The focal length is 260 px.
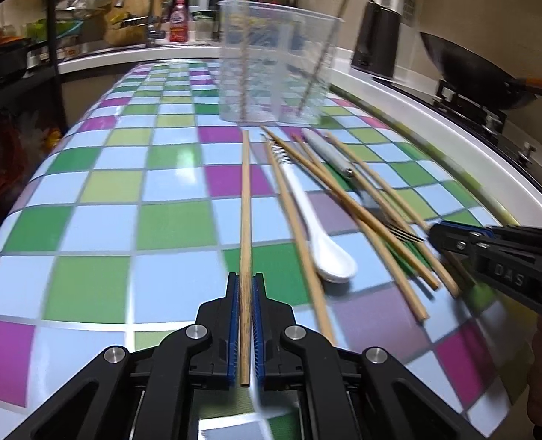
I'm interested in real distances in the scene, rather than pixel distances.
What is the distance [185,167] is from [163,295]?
0.419 feet

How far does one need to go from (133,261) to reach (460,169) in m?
0.39

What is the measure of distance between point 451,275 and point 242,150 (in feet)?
0.71

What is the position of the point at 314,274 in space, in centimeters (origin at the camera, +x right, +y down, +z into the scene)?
(2.4, 3.0, 14.2)

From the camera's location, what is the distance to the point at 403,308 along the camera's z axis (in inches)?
5.34

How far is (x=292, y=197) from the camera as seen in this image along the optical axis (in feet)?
0.65

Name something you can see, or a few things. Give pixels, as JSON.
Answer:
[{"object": "wok", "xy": [472, 69]}]

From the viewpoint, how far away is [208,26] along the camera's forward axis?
3.500 feet

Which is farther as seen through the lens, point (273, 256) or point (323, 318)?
point (273, 256)

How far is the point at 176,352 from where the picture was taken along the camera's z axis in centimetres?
6.1

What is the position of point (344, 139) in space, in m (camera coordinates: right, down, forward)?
(0.097, -0.103, 0.320)

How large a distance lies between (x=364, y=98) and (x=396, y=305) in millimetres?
457

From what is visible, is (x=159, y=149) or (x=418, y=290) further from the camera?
(x=159, y=149)

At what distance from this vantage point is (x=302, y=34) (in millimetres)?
260

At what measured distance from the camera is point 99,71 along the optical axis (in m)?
0.65

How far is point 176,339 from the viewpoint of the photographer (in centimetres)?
6.6

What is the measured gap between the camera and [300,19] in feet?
0.80

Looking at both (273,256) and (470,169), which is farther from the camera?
(470,169)
